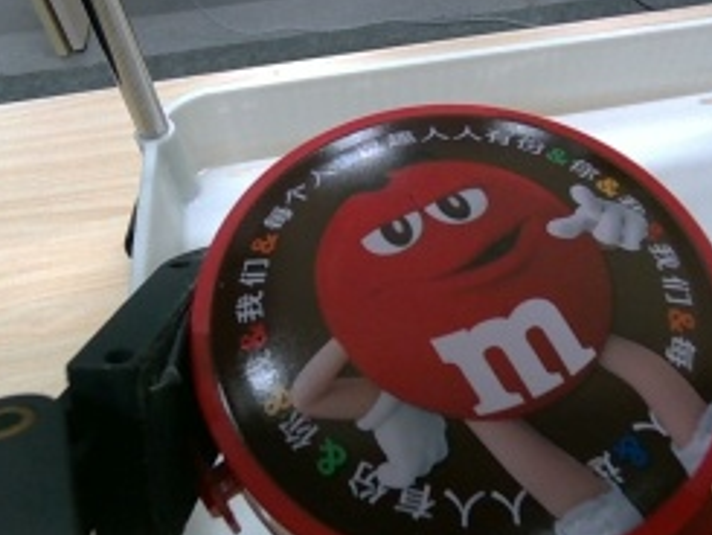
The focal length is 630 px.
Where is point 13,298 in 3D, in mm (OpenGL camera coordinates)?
(-156, -14, -297)

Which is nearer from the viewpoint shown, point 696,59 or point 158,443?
point 158,443

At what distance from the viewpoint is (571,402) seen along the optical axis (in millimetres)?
70

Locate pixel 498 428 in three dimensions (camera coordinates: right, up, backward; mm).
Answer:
(16, -18, -69)

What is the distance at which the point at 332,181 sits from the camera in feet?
0.290

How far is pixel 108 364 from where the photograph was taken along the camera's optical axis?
0.230 feet

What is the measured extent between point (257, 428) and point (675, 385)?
0.047 meters

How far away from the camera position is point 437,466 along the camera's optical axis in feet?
0.220

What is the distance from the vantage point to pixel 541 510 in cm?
6.4

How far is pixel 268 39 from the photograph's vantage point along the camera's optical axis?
61.98 inches

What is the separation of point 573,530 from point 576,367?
0.018 m

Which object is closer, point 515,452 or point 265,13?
point 515,452

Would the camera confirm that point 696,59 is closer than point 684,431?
No

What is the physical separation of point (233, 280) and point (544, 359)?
0.129ft

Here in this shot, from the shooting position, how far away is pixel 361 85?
27.1 centimetres

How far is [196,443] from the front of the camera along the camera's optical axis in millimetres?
80

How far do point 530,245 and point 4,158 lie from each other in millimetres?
357
